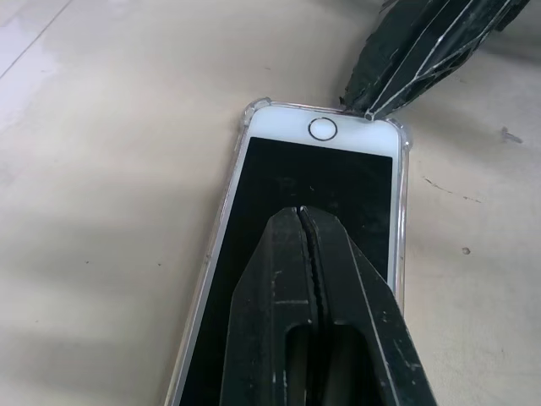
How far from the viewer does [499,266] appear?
106 mm

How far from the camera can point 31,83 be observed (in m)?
0.146

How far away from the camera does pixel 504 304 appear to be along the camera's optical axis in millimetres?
101

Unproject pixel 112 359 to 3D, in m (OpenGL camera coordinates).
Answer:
(-0.046, -0.045, -0.095)

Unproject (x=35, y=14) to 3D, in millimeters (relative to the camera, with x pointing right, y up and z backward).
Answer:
(-118, 95, -165)

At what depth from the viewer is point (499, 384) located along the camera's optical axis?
0.091 metres

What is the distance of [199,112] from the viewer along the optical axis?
13.3 cm

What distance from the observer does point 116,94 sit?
141 mm

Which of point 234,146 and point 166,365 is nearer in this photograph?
point 166,365

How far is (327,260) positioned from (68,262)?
90mm

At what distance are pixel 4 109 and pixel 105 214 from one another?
0.241ft

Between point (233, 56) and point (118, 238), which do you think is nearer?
point (118, 238)

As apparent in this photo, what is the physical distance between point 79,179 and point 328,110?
0.317ft

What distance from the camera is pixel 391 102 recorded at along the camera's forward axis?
0.361 ft

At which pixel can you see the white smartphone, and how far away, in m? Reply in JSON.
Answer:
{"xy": [317, 165], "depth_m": 0.115}

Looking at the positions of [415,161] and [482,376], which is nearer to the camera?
[482,376]

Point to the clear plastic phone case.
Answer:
(212, 240)

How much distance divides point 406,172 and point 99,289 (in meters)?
0.109

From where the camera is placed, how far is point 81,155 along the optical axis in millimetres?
128
